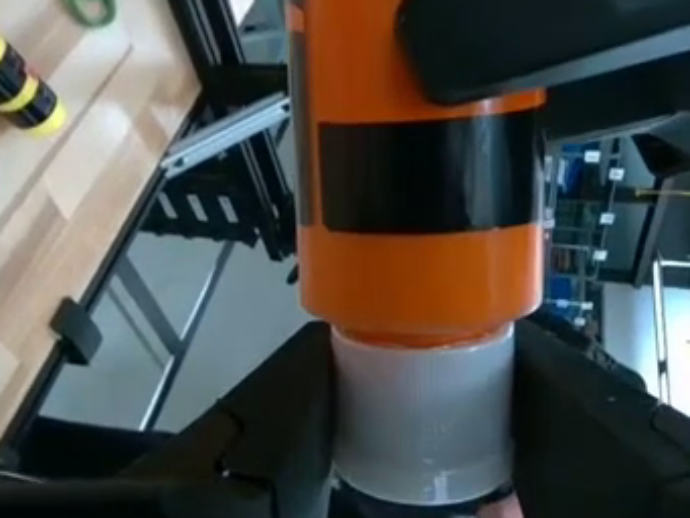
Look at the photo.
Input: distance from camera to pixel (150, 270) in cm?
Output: 211.5cm.
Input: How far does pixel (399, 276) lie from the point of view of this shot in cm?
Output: 8.1cm.
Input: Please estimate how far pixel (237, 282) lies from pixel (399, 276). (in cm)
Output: 272.6cm.
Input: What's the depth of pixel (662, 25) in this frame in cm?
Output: 6.4cm.
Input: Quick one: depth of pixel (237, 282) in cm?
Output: 276.7cm.
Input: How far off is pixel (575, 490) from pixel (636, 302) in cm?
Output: 432.3cm.
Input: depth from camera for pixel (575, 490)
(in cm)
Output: 7.4cm.
